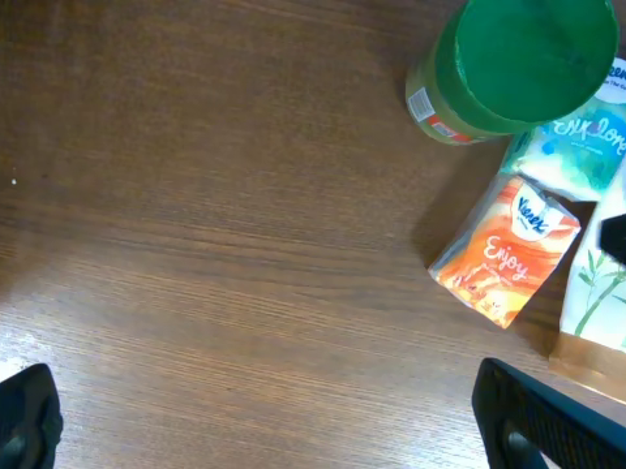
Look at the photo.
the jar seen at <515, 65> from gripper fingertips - 6.7 in
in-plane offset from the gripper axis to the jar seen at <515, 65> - right by 4.1 in, up by 2.3 in
